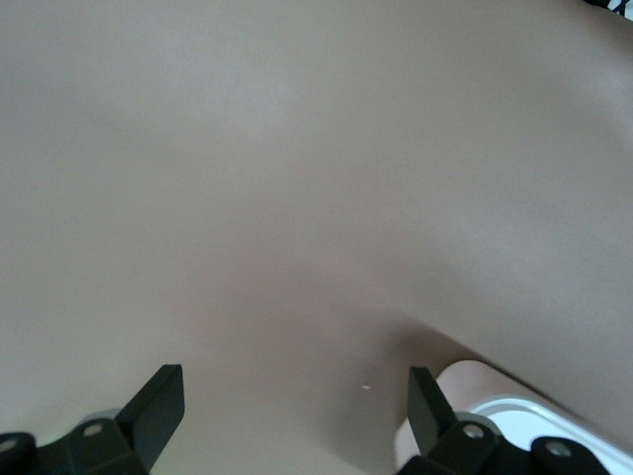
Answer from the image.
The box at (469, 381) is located 0.390 m from the end effector's fingertips.
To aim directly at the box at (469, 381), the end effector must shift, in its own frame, down.
